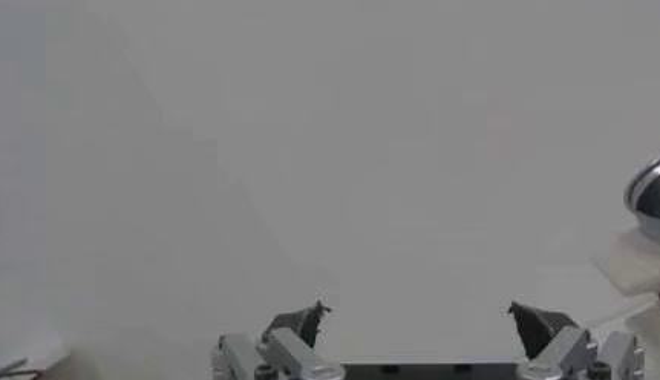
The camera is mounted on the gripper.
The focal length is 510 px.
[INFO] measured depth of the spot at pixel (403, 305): 0.647m.
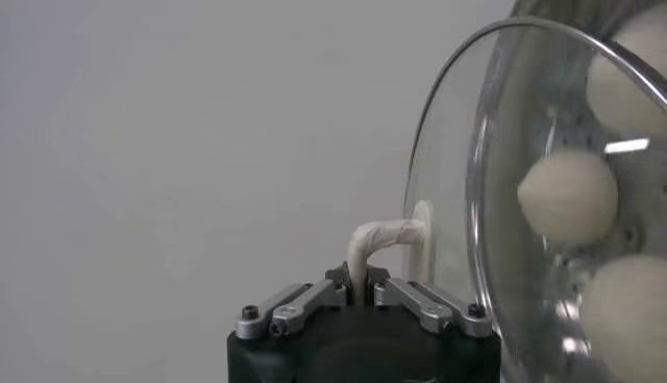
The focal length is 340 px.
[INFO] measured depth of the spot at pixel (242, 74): 0.466m.
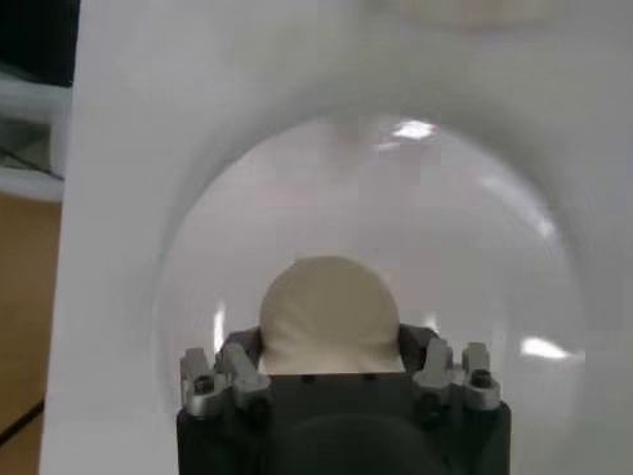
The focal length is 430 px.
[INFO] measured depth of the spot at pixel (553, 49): 0.339m.
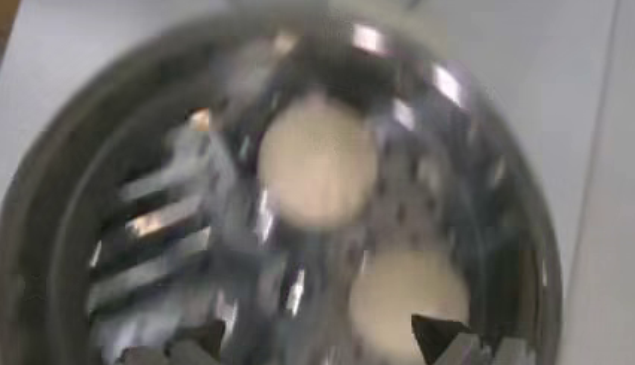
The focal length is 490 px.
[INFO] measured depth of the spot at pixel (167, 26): 0.484m.
